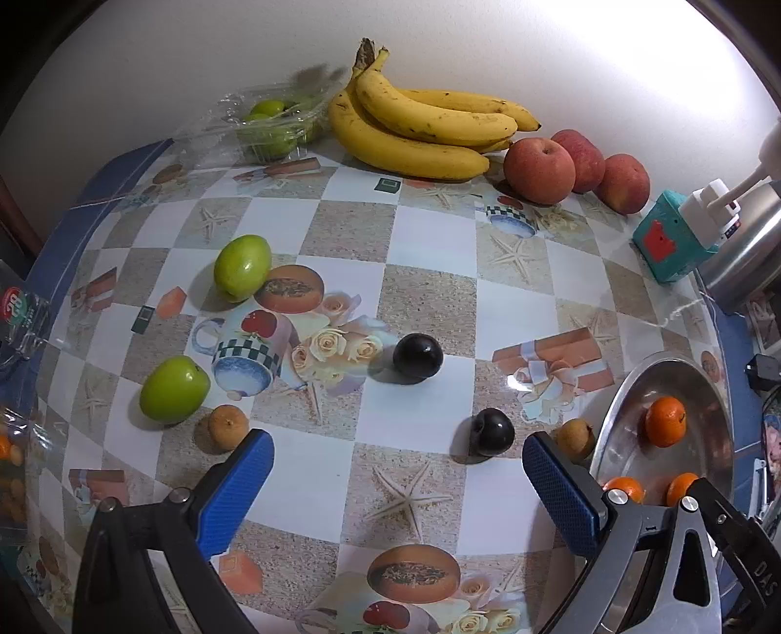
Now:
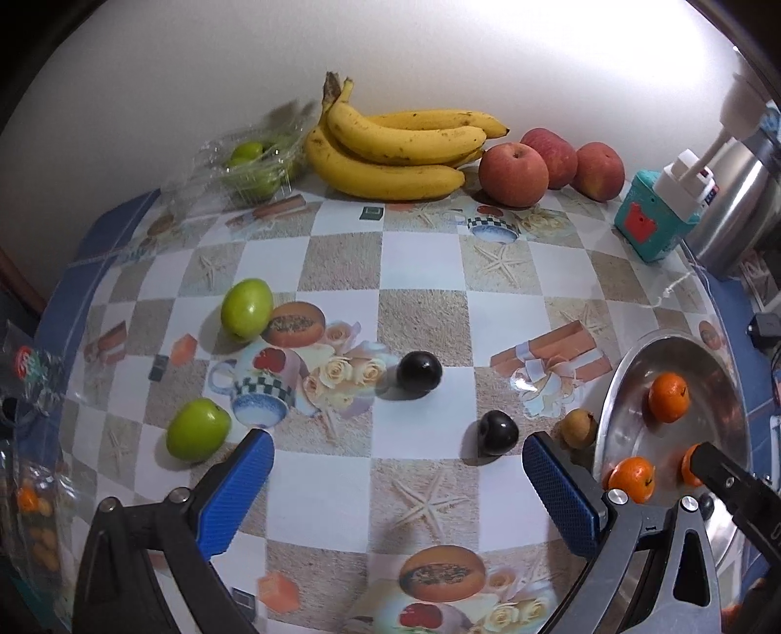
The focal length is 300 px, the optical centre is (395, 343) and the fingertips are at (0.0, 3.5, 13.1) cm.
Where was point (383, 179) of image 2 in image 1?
[406, 153]
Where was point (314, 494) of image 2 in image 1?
[289, 473]
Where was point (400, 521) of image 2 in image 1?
[377, 513]
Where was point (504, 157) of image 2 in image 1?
[534, 151]
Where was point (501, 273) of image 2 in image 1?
[515, 267]
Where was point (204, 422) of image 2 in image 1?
[181, 382]
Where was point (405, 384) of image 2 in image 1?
[402, 367]
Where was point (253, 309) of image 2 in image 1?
[249, 267]
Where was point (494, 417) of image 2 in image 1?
[491, 415]
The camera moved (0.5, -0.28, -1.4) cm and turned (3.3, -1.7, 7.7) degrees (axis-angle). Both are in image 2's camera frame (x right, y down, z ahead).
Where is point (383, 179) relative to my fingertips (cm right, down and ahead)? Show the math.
In image 1: (406, 153)
Lens distortion: too large to triangulate
Depth by eye: about 25.6 cm
Right of the camera: about -1.1 cm
Down from the camera: about -15.7 cm
Offset = (right, down, depth) - fingertips = (-1.1, -15.7, 25.6) - (0.0, 3.5, 13.1) = (-1.1, -19.2, 12.5) cm
Between the fingers? no
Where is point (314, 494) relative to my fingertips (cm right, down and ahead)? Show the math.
In image 1: (289, 473)
Lens distortion: too large to triangulate
Depth by eye: about 16.5 cm
Right of the camera: about -5.0 cm
Down from the camera: about 9.4 cm
Offset = (right, down, depth) - fingertips = (-5.0, 9.4, 16.5) - (0.0, 3.5, 13.1) = (-5.0, 5.9, 3.4) cm
Between the fingers? no
